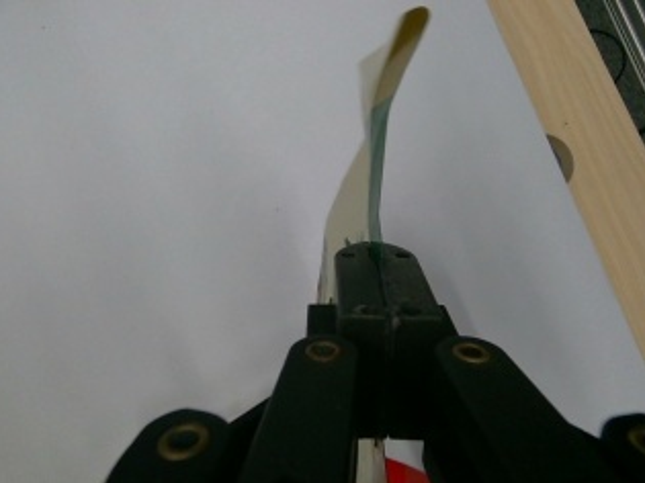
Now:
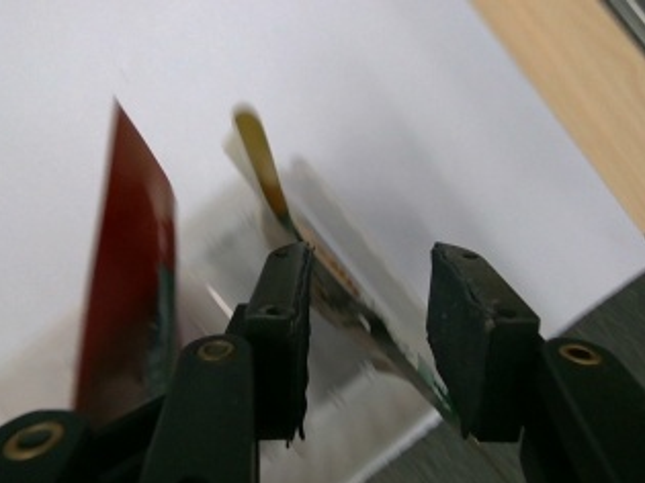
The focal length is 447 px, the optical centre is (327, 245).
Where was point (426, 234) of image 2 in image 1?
hidden
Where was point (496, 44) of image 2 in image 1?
[595, 257]
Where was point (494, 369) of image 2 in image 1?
on the gripper
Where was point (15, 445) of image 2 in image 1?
on the gripper
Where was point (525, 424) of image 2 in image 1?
on the gripper
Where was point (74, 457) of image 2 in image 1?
on the gripper
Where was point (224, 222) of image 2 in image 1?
hidden
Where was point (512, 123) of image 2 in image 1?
[593, 329]
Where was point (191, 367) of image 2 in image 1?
on the gripper
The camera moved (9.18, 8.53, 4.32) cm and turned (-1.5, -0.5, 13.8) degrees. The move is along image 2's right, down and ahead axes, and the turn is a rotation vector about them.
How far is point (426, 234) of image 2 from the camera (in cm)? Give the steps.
Same point in image 1: hidden, so can't triangulate
Depth ~ 29.0 cm
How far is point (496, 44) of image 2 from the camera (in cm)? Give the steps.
Same point in image 1: (595, 257)
Lens distortion: small
Without the rotation = (595, 257) rotated by (1.5, 0.5, -13.8) degrees = (594, 180)
Parallax in y = 180 - 44 = 136 px
Pixels from centre = 180 - 245 = -65 px
Depth = (focal length * move down - pixels from centre * move ahead) / parallax = (447 * 8.53 - (-65) * 4.32) / 136 = (3812.91 - (-280.8)) / 136 = 4093.71 / 136 = 30.1 cm
